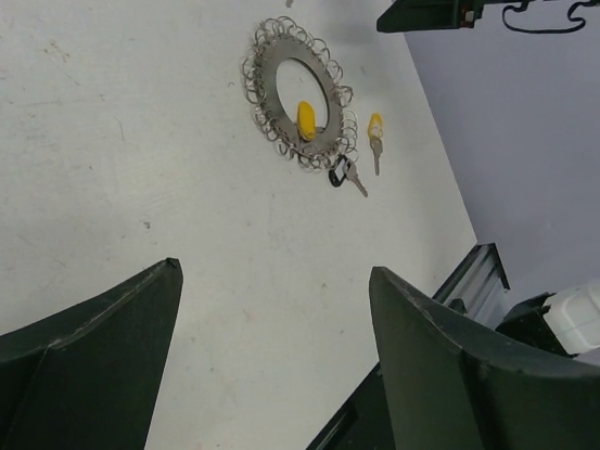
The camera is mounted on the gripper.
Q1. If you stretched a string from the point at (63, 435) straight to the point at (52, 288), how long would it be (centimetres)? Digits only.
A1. 19.5

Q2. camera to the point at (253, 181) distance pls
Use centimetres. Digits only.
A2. 37.9

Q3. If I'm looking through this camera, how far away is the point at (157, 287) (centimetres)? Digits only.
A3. 12.5

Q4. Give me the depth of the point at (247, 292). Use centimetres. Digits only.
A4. 34.7

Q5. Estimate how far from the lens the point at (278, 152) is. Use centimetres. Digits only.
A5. 41.2

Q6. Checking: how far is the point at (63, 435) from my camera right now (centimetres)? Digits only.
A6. 7.4

